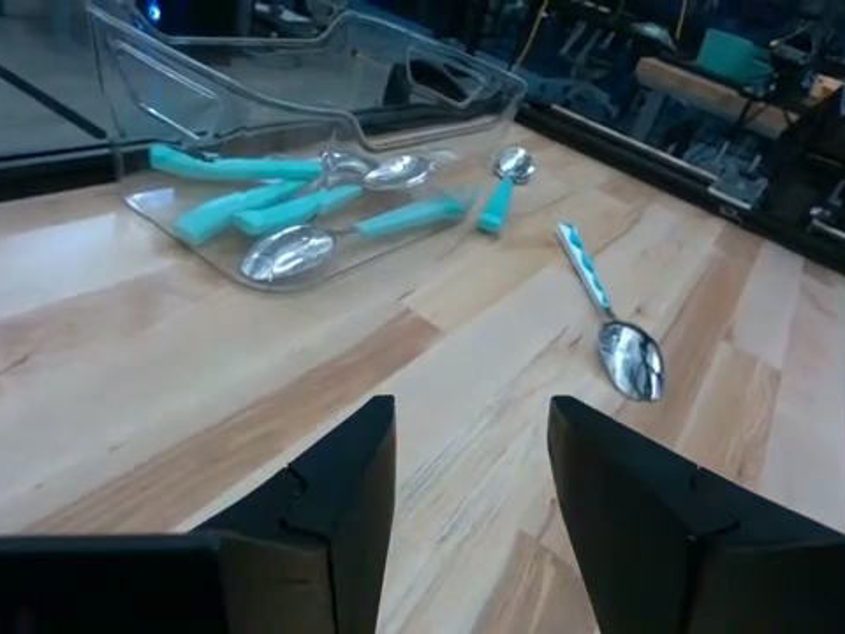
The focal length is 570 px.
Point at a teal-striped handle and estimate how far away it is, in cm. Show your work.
Pixel: (171, 161)
Endpoints: (151, 159), (319, 176)
Apparent size = √((319 - 151)² + (176 - 159)²) = 169 px
True size ≈ 10.8 cm
Distance from the camera = focal length × true size / apparent size = 570 × 10.8 / 169 = 36.4 cm
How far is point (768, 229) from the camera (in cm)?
63.0
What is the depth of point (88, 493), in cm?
19.3
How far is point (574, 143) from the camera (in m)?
0.715
